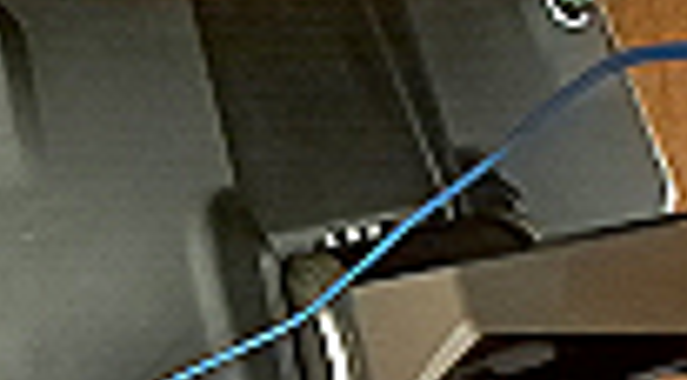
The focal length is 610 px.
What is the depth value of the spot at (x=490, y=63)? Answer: 55.3 centimetres
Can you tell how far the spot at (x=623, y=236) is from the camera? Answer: 20.1 centimetres
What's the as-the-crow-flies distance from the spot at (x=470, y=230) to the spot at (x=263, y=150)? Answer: 17.0 centimetres
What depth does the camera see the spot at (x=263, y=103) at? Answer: 48.7 centimetres
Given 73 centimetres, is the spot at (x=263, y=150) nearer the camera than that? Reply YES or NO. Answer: YES
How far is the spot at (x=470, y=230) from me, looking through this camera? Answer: 40.3 centimetres
